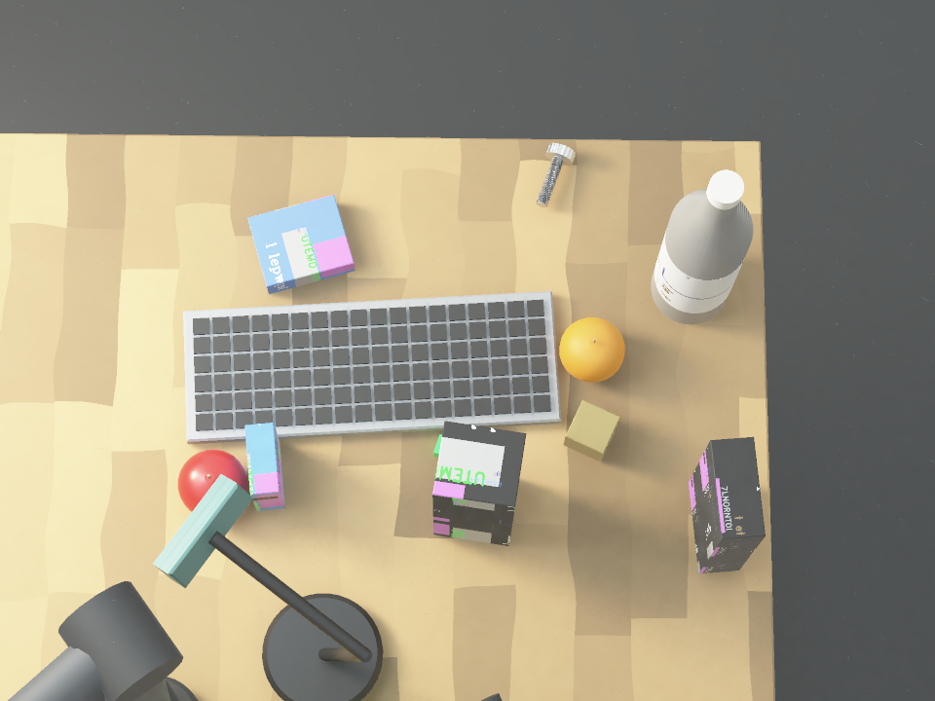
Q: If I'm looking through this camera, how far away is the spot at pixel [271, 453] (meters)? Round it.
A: 2.1 m
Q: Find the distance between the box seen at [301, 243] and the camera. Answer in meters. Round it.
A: 2.2 m
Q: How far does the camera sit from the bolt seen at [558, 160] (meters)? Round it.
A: 2.2 m
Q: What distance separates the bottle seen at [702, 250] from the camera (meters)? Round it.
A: 2.0 m
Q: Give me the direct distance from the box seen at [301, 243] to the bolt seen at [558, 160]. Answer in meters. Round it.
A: 0.3 m
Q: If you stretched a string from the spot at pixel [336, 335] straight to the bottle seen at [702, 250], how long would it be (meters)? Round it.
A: 0.4 m
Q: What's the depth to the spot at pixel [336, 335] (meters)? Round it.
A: 2.2 m
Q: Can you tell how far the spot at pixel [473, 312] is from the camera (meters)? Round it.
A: 2.2 m
